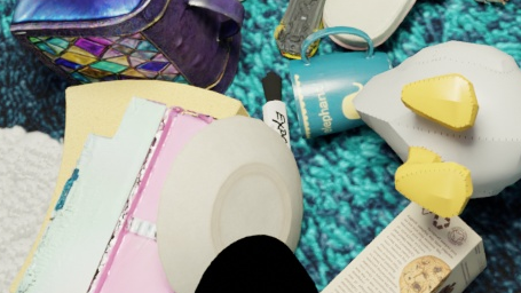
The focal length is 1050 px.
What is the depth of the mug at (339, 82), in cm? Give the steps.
Edge pixels: (338, 26), (338, 132)
Physical size ~ 10.9 cm
Size in pixels = 132 - 26 = 106 px
Distance = focal length * physical size / size in pixels = 1050 * 10.9 / 106 = 108.0 cm
